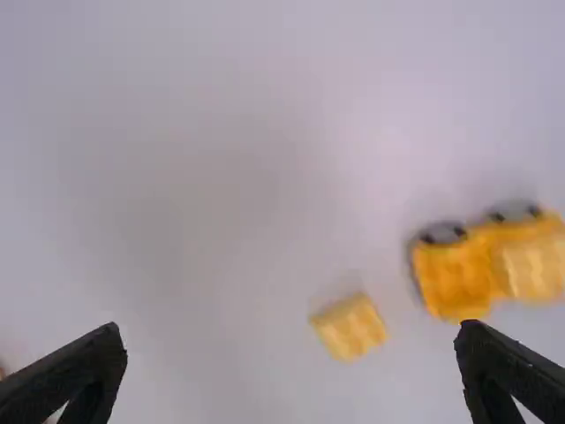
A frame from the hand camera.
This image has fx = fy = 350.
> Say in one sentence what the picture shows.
A gripper's two dark fingers are open above a pale surface that holds a small yellow block and an orange-yellow toy-like object with dark grey round parts.
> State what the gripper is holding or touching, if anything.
Nothing, as far as can be seen.
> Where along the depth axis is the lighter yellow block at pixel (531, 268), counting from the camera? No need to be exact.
21 centimeters
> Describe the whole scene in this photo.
A blurry view looks down on a plain, pale greyish-white surface, with two dark gripper fingers at the lower left and lower right. Between the fingers, toward the right, sits a small yellow block, and near the right edge is an orange-yellow toy-like object with dark grey round parts and a lighter yellow block-like part. A small bit of something brownish shows at the lower left edge.
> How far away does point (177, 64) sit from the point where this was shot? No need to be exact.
22 centimeters
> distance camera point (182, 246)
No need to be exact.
24 centimeters
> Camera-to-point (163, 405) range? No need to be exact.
27 centimeters
